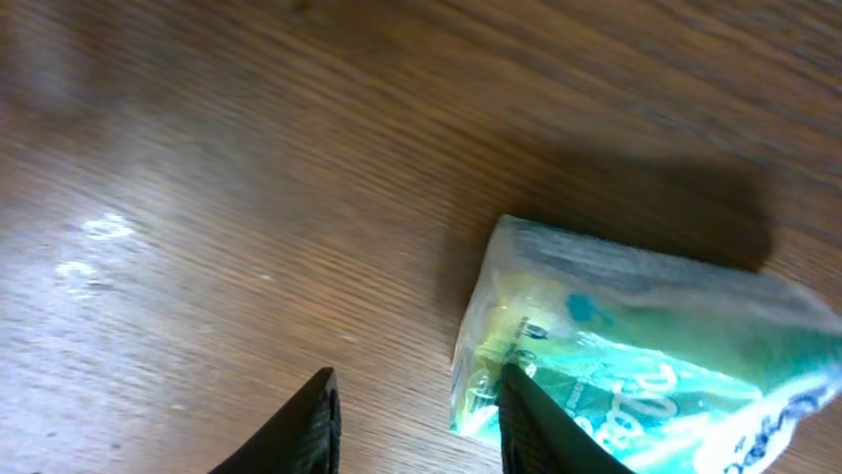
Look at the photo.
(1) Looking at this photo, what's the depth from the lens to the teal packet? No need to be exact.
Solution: 0.08 metres
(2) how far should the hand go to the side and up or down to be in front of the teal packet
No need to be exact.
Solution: right: 0.05 metres / up: 0.02 metres
